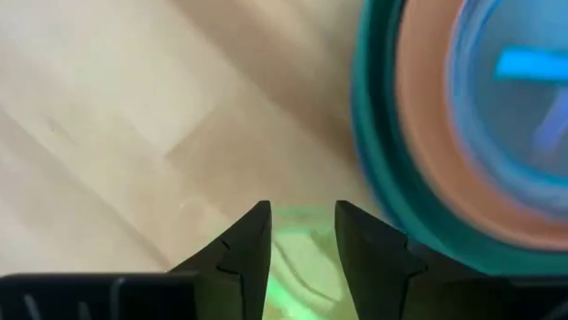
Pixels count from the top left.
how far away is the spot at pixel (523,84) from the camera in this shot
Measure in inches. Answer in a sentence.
It's 6.7 in away.
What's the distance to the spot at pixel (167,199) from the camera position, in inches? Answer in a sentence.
Its depth is about 7.0 in.
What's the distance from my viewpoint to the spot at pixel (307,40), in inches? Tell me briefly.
Depth: 6.6 in.
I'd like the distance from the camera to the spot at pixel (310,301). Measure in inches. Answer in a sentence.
That's 7.4 in.
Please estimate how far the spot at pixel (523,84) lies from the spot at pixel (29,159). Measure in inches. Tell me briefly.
Just about 11.3 in.
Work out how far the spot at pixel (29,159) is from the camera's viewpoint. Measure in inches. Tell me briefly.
Approximately 6.7 in.
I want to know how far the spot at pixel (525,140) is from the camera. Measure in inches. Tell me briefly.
Depth: 6.9 in.
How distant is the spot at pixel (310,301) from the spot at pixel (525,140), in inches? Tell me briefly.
About 6.4 in.
